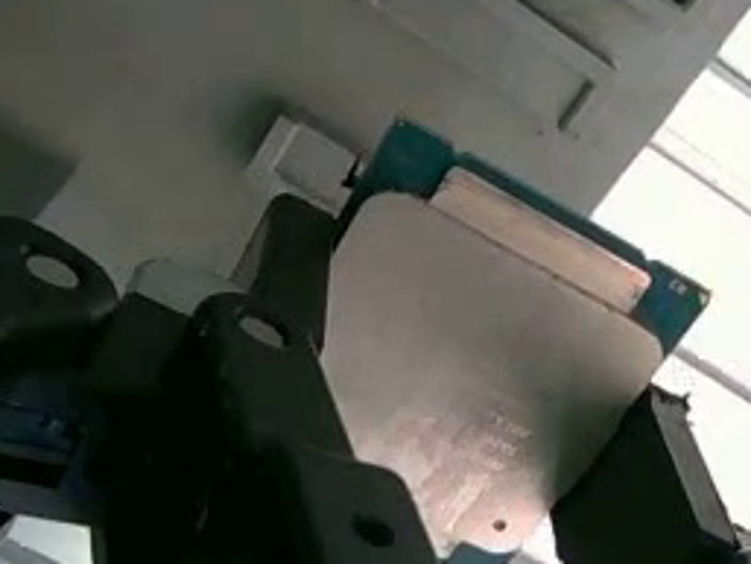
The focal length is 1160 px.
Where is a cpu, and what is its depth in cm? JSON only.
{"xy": [498, 390], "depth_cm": 14.2}
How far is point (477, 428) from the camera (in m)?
0.145
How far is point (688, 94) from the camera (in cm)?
26.8
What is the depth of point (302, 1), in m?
0.253
